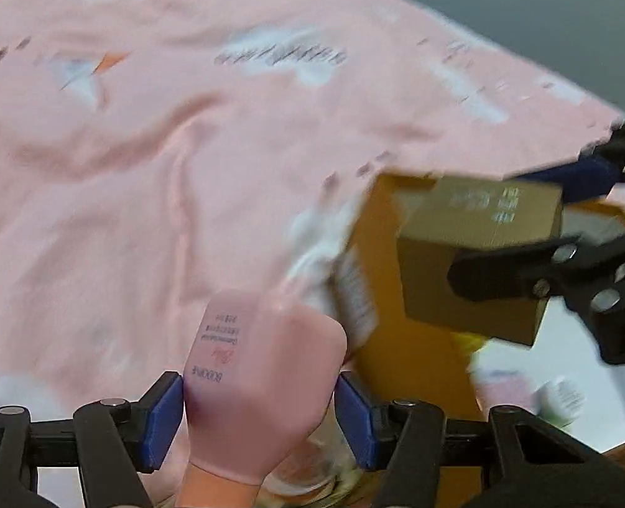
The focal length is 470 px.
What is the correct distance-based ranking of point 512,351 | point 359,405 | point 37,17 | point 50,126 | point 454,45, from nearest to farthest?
point 359,405, point 50,126, point 512,351, point 37,17, point 454,45

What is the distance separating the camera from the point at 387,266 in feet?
0.960

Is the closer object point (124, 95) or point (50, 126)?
point (50, 126)

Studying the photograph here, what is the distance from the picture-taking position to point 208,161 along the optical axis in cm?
37.6

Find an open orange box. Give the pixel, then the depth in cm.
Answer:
[405,355], 27.0 cm

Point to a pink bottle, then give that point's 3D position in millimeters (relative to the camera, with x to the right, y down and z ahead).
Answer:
(261, 372), at (-14, 34, 131)

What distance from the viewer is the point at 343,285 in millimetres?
353

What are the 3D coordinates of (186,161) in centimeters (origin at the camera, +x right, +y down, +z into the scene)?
(-10.4, -7.8, 37.3)

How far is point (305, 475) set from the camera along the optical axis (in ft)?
0.776

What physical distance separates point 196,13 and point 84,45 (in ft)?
0.648

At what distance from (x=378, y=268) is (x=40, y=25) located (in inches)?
20.08

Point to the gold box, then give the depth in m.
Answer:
(438,280), 0.166 m

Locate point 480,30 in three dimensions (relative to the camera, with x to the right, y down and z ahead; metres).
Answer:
(0.833, -1.079, 1.960)

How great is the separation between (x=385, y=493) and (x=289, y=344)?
73 millimetres

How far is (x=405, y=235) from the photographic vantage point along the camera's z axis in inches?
6.60

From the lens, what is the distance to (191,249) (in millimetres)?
326

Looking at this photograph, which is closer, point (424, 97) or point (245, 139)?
point (245, 139)

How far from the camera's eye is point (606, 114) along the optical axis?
1061 mm

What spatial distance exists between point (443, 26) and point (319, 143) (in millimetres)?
962

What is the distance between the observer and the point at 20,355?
0.188m
